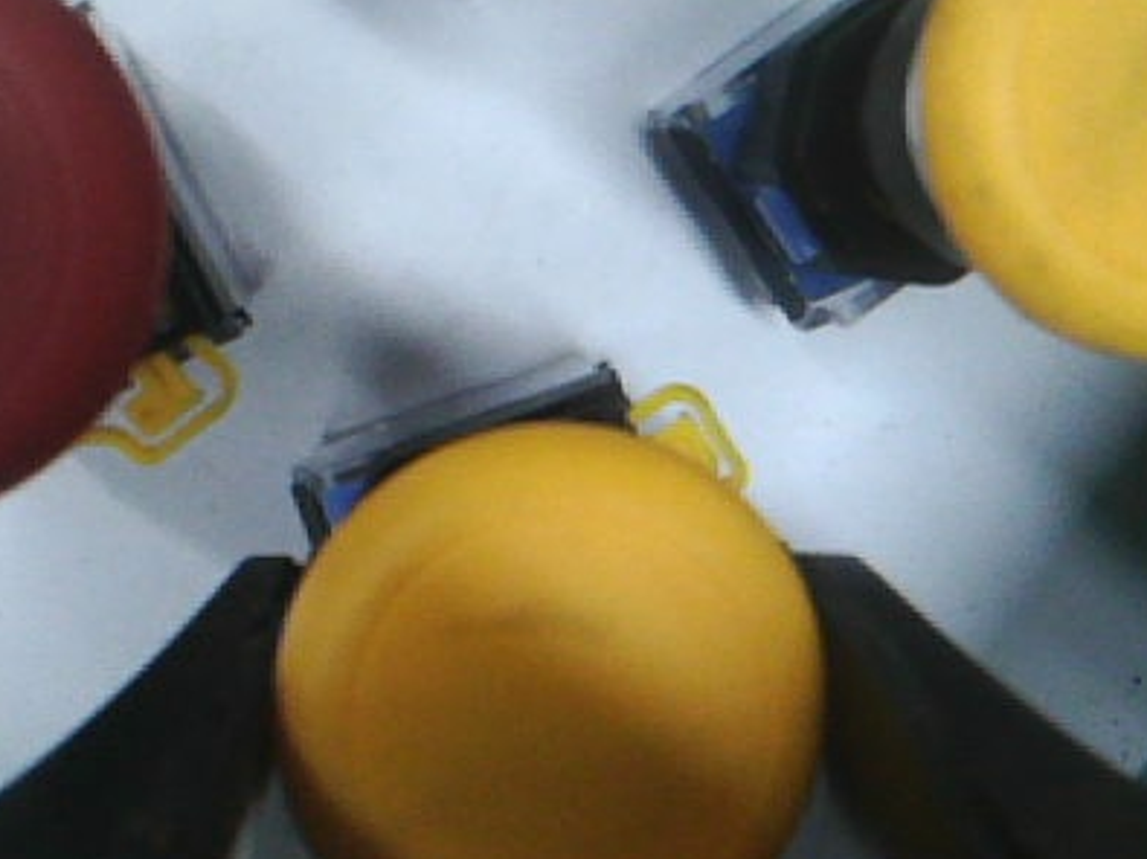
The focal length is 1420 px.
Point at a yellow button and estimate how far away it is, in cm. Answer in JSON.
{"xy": [553, 642], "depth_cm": 9.7}
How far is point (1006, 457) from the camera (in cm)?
18.0
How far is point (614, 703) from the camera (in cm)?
9.7
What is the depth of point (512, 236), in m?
0.17
